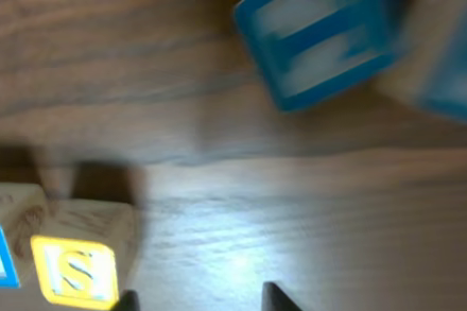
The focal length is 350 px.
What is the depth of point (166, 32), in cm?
11.5
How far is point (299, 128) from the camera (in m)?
0.12
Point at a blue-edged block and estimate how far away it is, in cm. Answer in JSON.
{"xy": [463, 75], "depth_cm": 8.1}
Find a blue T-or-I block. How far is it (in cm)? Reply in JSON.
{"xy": [318, 41], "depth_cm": 8.2}
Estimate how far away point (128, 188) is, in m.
0.14
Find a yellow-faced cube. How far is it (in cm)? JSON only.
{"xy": [83, 245], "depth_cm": 12.1}
